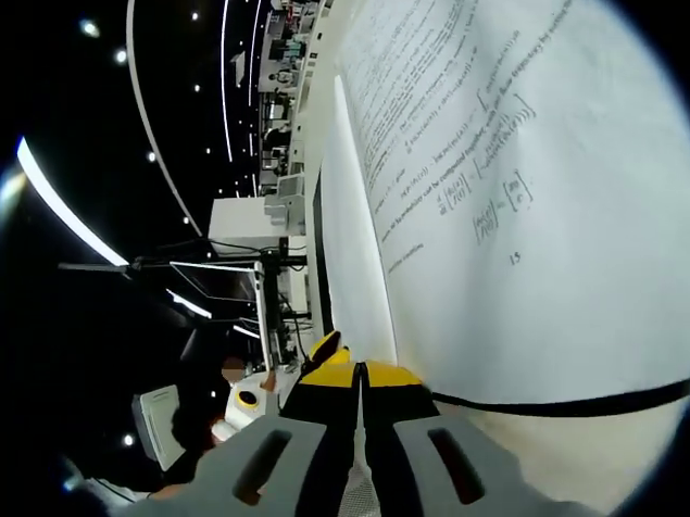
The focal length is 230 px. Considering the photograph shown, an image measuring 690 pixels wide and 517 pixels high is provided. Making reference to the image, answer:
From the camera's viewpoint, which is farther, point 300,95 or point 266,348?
point 300,95

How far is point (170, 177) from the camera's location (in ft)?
8.181

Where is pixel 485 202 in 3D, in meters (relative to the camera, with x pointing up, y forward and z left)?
(0.014, 0.048, -0.035)

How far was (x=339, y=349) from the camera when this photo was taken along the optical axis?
0.235 metres

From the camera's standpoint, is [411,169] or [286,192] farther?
[286,192]

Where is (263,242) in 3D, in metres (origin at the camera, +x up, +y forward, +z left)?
(0.318, 4.375, 1.625)

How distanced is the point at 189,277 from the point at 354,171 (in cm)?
63.9

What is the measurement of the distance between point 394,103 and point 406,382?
0.125 metres

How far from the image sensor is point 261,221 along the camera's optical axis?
4315mm

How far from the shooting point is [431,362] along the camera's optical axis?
0.077 metres

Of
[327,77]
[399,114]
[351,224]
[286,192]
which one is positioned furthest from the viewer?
[286,192]

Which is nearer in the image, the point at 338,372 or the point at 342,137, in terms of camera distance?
the point at 338,372

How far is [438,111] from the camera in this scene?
0.200 ft

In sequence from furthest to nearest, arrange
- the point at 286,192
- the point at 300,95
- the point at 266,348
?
the point at 286,192 > the point at 300,95 > the point at 266,348

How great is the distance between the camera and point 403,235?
0.302ft

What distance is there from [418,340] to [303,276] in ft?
6.835

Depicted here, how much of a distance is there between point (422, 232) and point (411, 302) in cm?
3.0

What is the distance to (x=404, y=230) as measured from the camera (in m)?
0.090

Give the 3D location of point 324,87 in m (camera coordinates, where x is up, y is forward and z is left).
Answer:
(0.361, 0.385, 0.048)

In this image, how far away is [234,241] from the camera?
4260mm

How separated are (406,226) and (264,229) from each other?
4.495 m

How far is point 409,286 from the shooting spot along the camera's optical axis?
9.1 cm

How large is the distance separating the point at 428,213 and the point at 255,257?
1.881 ft
